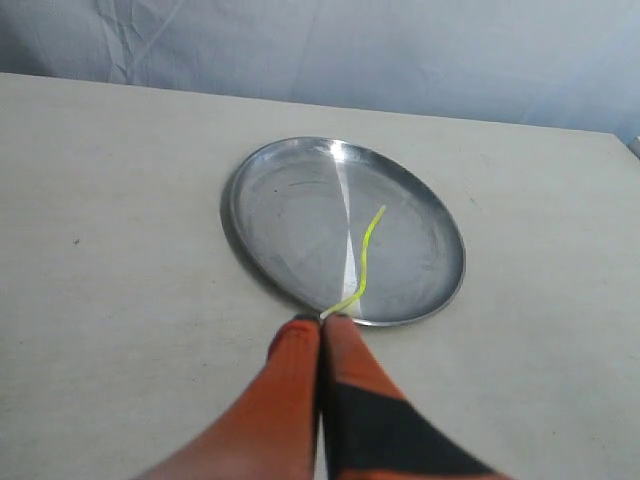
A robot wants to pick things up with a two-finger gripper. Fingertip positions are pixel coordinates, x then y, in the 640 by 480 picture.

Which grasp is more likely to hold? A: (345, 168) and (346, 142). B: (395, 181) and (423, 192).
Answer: A

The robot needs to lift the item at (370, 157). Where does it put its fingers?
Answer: [[441, 252], [470, 260]]

